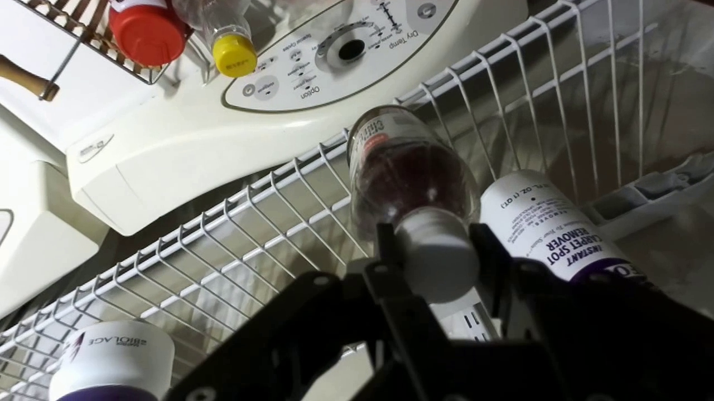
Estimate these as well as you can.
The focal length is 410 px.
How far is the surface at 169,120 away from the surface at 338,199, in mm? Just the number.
306
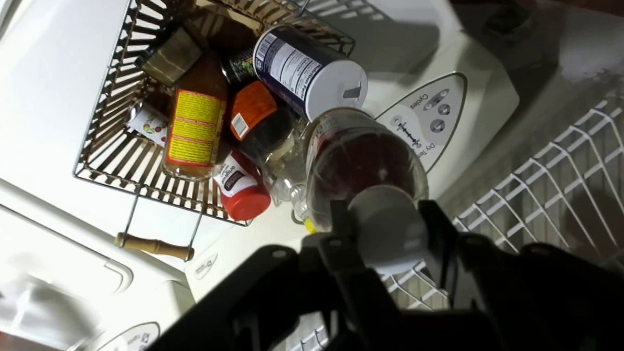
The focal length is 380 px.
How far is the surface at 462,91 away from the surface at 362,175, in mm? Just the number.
457
